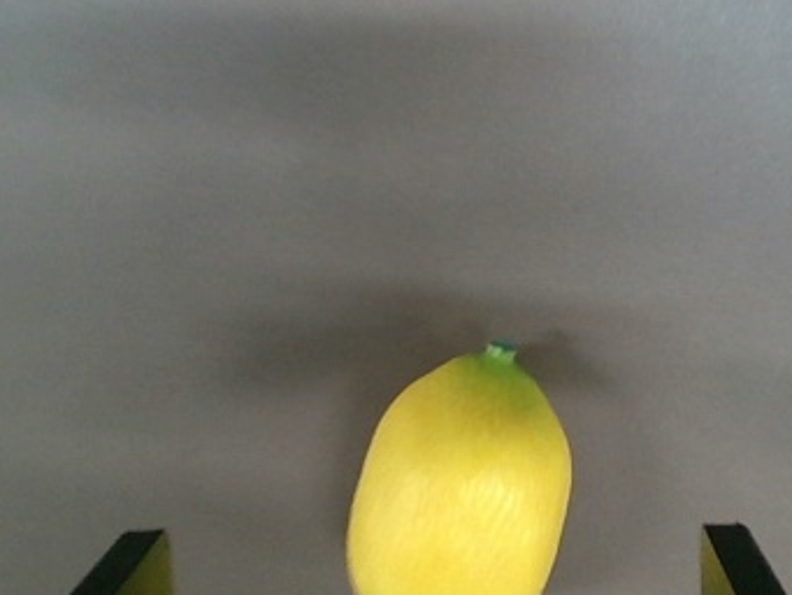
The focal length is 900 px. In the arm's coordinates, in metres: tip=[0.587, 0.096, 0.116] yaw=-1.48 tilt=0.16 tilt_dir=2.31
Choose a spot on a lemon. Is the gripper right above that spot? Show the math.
Lemon: at (463, 482)
Going straight down, the gripper lands at: (507, 326)
Error right in the image ≈ -0.005 m
Error up in the image ≈ -0.026 m
Image right, in the arm's axes = (cos(yaw), sin(yaw)) = (cos(-1.48), sin(-1.48)) = (0.091, -0.996)
Image up, in the arm's axes = (-sin(yaw), cos(yaw)) = (0.996, 0.091)
Move = error right · image right + error up · image up = -0.005 · (0.091, -0.996) + (-0.026) · (0.996, 0.091) = (-0.026, 0.003) m
Goal = tip + move = (0.587, 0.096) + (-0.026, 0.003) = (0.561, 0.099) m
Length of the move = √((-0.026)² + 0.003²) = 0.026 m
Lined up (within 0.02 m)? 0.026 ≥ 0.02, so no
